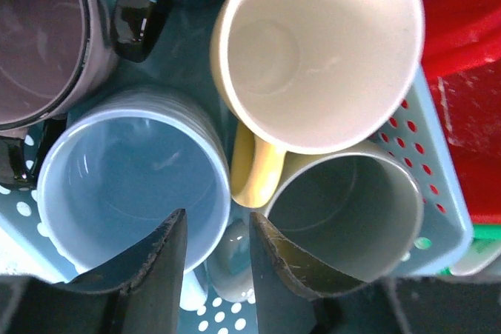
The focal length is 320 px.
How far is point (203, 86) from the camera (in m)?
0.217
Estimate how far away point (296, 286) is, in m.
0.064
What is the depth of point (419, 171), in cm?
19.2
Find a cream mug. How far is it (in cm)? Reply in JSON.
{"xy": [315, 59], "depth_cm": 19.1}
